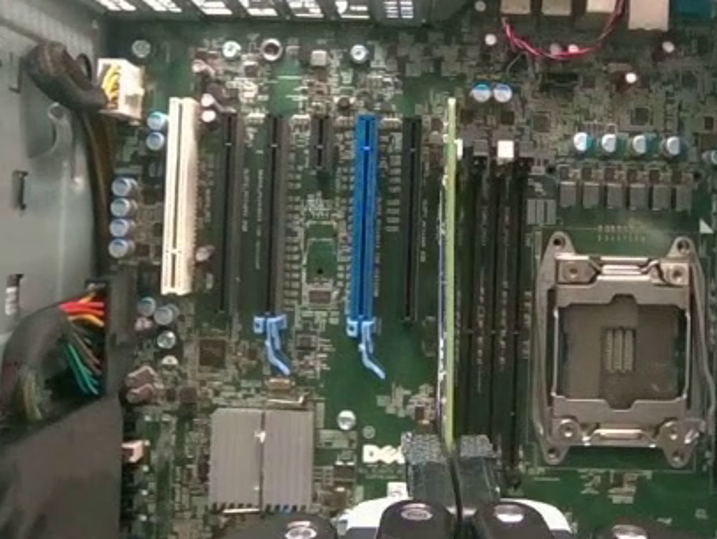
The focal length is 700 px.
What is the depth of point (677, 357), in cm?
30.9
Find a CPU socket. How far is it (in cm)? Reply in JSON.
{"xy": [620, 356], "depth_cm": 30.9}
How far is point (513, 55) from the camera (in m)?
0.32
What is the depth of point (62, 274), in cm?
28.8
